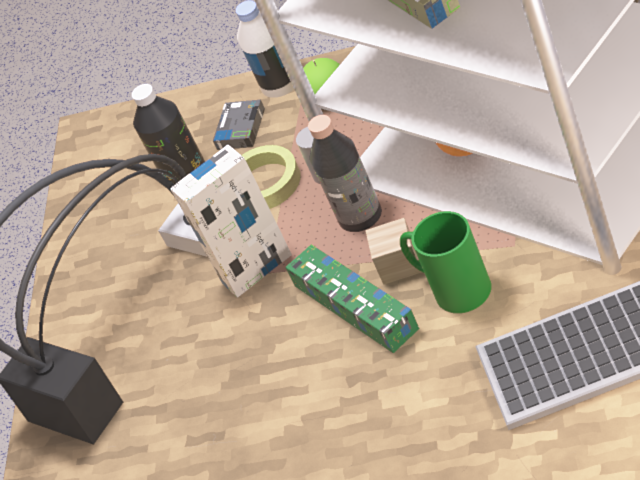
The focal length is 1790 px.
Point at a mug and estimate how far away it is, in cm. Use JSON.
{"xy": [449, 261], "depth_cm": 214.6}
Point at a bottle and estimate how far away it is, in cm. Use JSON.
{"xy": [164, 131], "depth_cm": 246.2}
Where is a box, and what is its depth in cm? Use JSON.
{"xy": [231, 220], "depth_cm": 228.3}
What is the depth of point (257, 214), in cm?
230.4
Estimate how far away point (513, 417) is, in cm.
206.6
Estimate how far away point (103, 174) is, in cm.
229.0
